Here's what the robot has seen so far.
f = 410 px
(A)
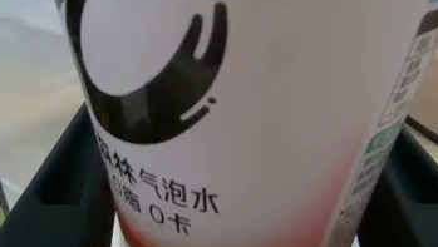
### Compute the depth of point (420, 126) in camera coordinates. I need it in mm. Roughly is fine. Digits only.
263

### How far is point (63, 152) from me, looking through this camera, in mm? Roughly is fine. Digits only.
93

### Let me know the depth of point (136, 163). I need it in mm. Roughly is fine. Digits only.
70

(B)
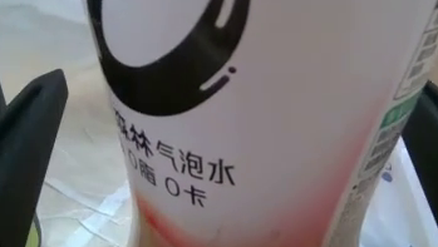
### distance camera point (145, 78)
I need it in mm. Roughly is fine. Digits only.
61

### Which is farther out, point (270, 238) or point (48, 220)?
point (48, 220)

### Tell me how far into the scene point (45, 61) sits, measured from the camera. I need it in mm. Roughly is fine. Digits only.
218

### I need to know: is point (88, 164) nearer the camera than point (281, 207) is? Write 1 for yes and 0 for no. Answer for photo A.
0

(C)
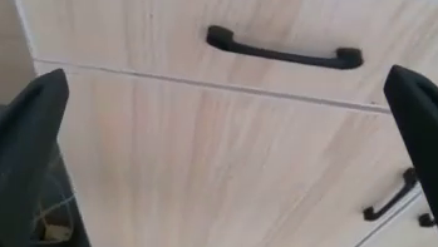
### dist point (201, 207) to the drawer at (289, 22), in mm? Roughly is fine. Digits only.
412

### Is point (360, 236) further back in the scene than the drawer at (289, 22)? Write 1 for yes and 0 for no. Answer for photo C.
1

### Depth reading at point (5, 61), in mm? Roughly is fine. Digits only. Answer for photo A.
194

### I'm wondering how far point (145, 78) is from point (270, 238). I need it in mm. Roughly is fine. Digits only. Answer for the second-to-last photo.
37

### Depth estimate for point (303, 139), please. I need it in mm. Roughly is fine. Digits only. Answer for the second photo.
63

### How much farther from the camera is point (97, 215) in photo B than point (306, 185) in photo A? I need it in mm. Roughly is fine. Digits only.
114

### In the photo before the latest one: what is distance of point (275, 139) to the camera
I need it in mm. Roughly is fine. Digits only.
62

